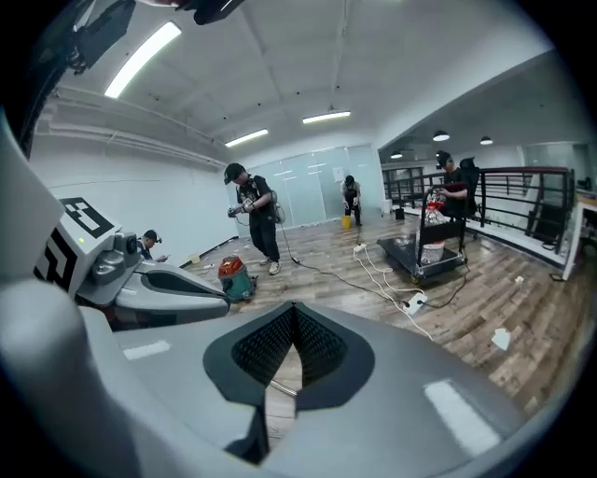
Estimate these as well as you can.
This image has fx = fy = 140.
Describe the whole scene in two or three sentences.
A fisheye view past a grey gripper with dark jaws shows a large, bright room with white walls and ceiling lights. Several people in dark clothes and headgear are spread around the room, near a platform cart and a teal and red machine. Cables and scraps of white material lie on the floor, and dark railings run along the right side.

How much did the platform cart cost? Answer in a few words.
Can't tell from the photo.

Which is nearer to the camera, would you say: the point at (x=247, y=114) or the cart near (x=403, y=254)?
Pretty sure it's the cart near (x=403, y=254).

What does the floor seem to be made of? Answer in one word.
Wood

